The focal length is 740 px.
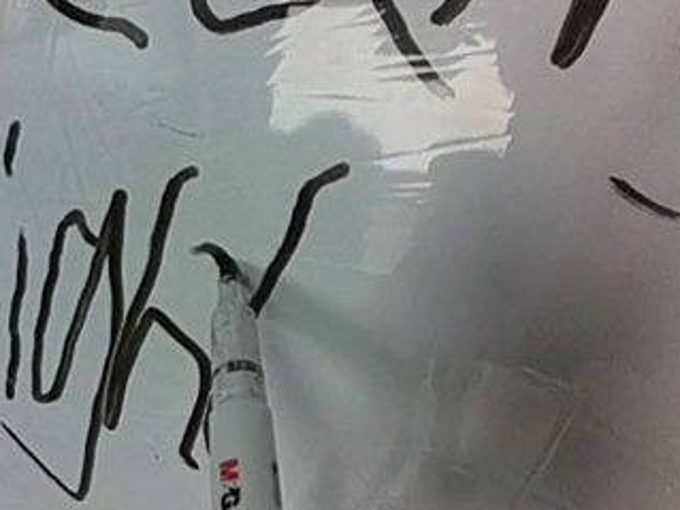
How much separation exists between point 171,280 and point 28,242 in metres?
0.036

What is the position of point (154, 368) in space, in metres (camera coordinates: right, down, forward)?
(-0.039, 0.024, 0.151)

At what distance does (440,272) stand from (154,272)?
57mm

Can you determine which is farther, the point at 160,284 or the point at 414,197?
the point at 160,284

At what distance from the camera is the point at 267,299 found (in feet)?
0.450

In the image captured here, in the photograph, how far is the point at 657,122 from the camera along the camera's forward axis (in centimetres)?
10.7

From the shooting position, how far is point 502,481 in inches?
5.33

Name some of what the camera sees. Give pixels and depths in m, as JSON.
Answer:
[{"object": "white marker", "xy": [241, 487], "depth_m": 0.096}]

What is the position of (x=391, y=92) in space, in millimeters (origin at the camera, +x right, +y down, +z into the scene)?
(9, -26, 118)

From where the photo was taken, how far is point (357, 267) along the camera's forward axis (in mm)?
130

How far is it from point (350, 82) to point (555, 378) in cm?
6.2

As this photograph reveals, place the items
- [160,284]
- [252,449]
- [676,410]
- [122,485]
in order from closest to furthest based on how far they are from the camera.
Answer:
[252,449] → [676,410] → [160,284] → [122,485]

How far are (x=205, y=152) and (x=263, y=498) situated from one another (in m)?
0.064

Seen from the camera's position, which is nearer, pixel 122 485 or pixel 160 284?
pixel 160 284

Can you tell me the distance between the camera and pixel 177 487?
160 millimetres

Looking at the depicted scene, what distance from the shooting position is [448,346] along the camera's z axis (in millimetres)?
129

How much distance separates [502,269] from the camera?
0.400ft

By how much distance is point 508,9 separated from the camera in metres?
0.108
